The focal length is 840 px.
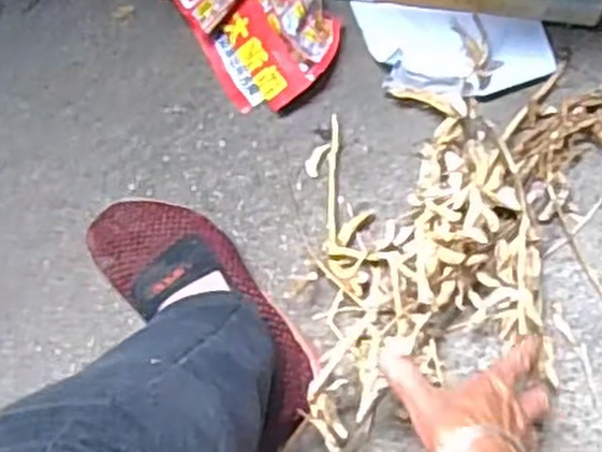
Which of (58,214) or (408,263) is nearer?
(408,263)

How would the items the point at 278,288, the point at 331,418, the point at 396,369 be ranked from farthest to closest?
1. the point at 278,288
2. the point at 331,418
3. the point at 396,369

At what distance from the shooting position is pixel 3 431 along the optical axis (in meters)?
0.338

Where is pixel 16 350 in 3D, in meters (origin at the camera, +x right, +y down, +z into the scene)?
(-0.242, 0.105, 0.747)

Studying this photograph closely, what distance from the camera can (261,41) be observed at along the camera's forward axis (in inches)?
27.72

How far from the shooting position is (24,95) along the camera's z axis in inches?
29.80

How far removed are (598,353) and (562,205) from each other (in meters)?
0.126

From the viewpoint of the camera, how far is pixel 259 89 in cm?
72.5

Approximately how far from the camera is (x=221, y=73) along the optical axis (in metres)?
0.730

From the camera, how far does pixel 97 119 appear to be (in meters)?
0.751

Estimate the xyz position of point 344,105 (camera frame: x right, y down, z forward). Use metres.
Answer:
(0.038, -0.104, 0.718)

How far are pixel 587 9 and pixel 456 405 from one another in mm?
347

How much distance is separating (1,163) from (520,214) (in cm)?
45.4

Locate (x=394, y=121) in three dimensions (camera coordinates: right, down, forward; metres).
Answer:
(0.080, -0.090, 0.711)

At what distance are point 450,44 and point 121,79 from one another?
0.956ft

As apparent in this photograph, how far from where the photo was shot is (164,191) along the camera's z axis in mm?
739

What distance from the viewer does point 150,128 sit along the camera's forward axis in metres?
0.745

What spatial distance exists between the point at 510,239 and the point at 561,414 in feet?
0.510

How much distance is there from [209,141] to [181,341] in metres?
0.275

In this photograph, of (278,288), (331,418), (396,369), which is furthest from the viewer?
(278,288)

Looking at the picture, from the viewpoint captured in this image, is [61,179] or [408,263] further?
[61,179]

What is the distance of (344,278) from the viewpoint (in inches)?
27.20
